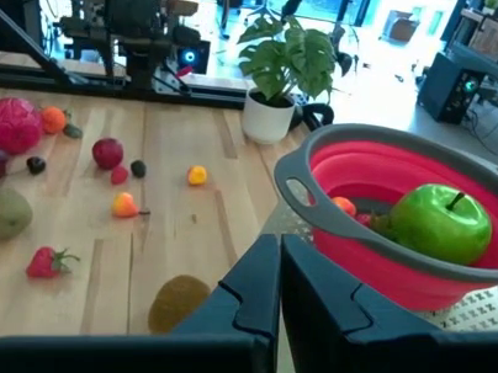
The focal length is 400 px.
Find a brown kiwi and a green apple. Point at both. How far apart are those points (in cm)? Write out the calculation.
Brown kiwi: at (184, 292), depth ≈ 40.0 cm
Green apple: at (439, 219), depth ≈ 29.6 cm
Difference in the image plane ≈ 22.1 cm
Depth difference = 40.0 - 29.6 = 10.4 cm
Straight-line distance = √(difference in the image plane² + depth difference²) = √(22.1² + 10.4²) = 24.4 cm
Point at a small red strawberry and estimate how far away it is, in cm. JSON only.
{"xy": [47, 265], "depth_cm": 42.5}
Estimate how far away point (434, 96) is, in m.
3.493
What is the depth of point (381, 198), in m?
0.408
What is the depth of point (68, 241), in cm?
48.2
